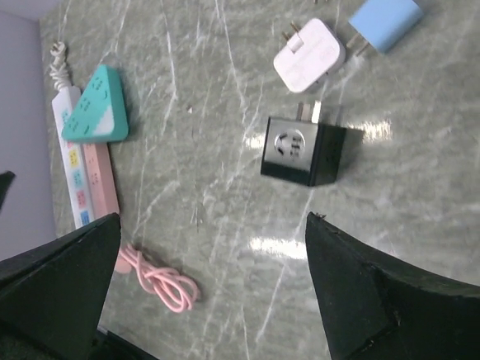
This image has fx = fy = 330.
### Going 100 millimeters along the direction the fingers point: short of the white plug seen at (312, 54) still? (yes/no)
Yes.

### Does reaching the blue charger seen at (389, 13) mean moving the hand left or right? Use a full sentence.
Relative to the end effector, the blue charger seen at (389, 13) falls on the right.

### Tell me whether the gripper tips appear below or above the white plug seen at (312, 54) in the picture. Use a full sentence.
The gripper tips appear below the white plug seen at (312, 54) in the picture.

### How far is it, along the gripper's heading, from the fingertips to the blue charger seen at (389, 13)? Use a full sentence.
Measured along the approach axis, the fingertips are short of the blue charger seen at (389, 13) by 199 millimeters.

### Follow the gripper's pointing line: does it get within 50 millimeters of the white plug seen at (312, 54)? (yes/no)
No.

